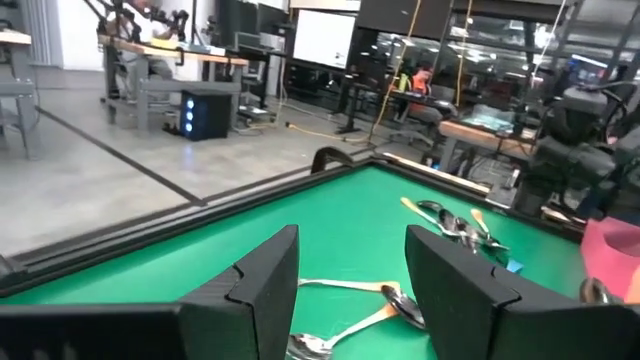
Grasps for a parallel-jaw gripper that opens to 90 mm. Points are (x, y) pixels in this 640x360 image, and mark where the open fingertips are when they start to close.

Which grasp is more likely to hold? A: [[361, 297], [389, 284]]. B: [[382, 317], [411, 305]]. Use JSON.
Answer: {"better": "B", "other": "slips"}

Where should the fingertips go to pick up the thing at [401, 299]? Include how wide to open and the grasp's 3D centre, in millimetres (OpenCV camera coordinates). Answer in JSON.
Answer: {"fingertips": [[388, 321], [413, 307]], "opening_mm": 42, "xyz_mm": [80, 135, 331]}

